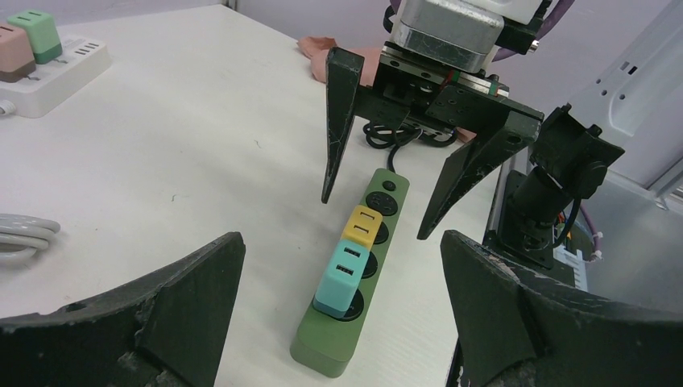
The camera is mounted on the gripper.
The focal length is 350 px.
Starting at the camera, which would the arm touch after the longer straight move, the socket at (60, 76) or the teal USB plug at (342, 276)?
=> the socket
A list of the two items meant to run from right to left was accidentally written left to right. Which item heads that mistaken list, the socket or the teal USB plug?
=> the socket
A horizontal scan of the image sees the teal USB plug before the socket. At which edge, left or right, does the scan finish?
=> left
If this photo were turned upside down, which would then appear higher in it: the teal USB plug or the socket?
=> the teal USB plug
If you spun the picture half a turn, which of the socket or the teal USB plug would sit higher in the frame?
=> the teal USB plug
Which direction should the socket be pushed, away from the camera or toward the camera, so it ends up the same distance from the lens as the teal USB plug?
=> toward the camera
